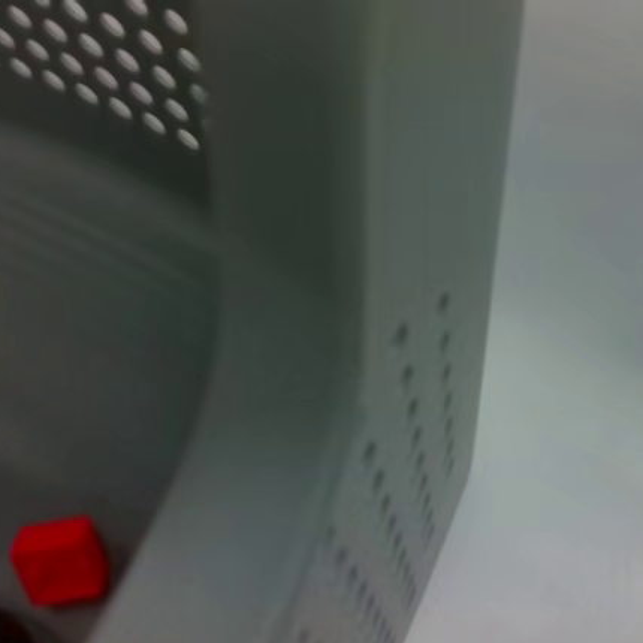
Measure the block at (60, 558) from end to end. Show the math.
True span ≈ 2.0 cm
Opposite edges: (54, 521), (68, 608)
Span in the image = √((68 - 54)² + (608 - 521)²) = 88 px
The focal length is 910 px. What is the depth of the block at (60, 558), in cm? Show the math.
Depth = focal length · true span / span in the image = 910 · 2.0 / 88 = 20.7 cm
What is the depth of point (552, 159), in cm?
25.4
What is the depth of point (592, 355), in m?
0.23
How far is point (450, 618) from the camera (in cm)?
20.5
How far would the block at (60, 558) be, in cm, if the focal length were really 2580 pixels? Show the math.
Depth = focal length · true span / span in the image = 2580 · 2.0 / 88 = 58.6 cm
